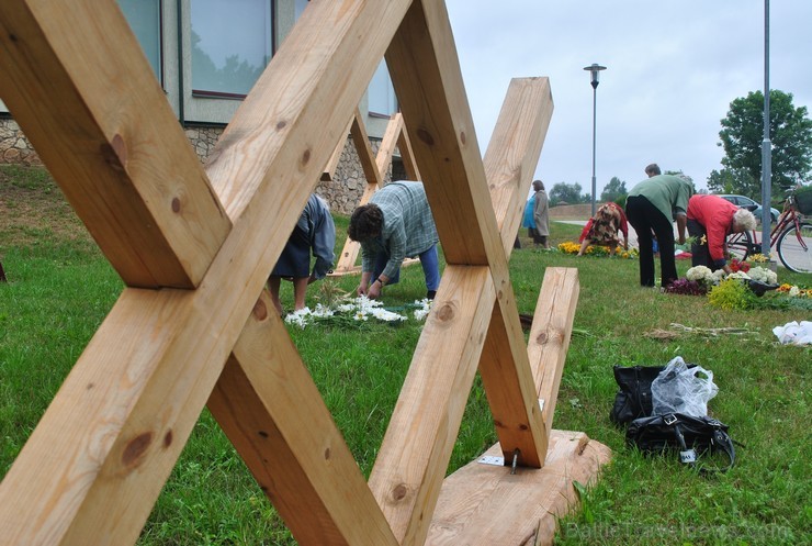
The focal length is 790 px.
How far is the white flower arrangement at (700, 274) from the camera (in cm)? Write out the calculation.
Endpoints: (685, 274), (713, 275)
Actual size ≈ 32.9 cm
Size in the image = √((713 - 685)² + (275 - 274)²) = 28 px
Depth = focal length · actual size / size in the image = 790 · 32.9 / 28 = 928.2 cm
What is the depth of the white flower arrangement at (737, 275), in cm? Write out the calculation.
Endpoints: (725, 277), (751, 278)
Actual size ≈ 28.1 cm
Size in the image = √((751 - 725)² + (278 - 277)²) = 26 px
Depth = focal length · actual size / size in the image = 790 · 28.1 / 26 = 853.8 cm
